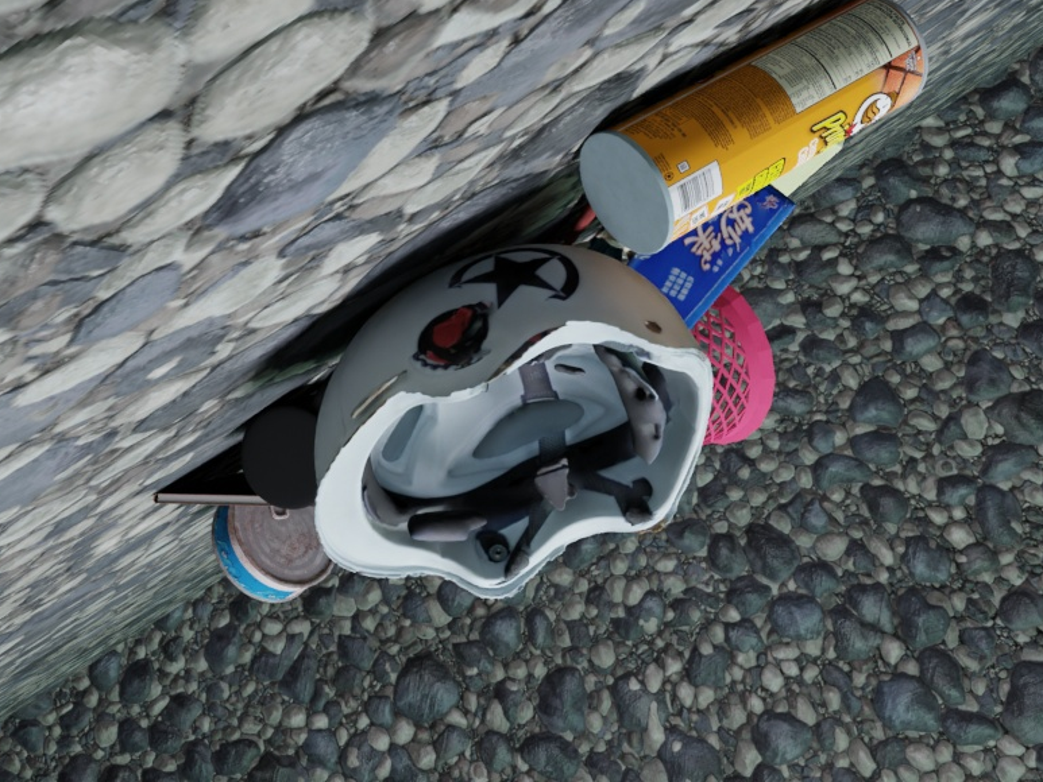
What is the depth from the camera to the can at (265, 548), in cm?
130.5
